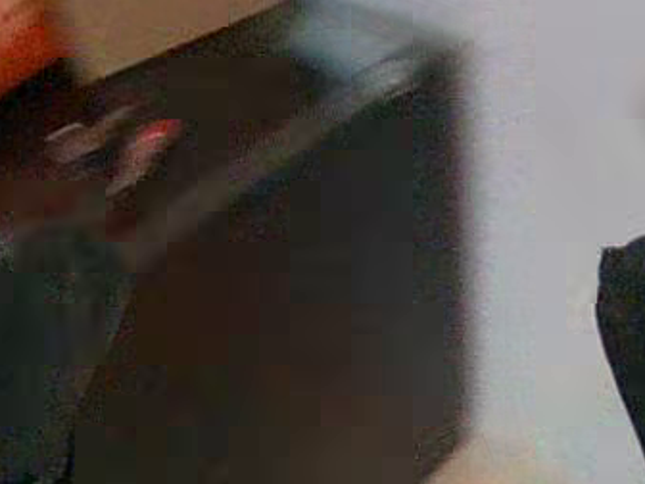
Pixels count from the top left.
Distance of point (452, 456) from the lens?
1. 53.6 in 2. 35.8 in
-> 2. 35.8 in
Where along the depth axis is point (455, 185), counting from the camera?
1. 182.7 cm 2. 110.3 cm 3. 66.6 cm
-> 3. 66.6 cm
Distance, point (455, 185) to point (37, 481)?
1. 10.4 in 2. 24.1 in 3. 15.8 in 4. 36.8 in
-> 2. 24.1 in
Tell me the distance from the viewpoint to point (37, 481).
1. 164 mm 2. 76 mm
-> 2. 76 mm
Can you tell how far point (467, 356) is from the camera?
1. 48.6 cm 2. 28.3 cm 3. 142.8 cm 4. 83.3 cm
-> 4. 83.3 cm
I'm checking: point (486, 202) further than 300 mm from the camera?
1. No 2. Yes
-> 2. Yes
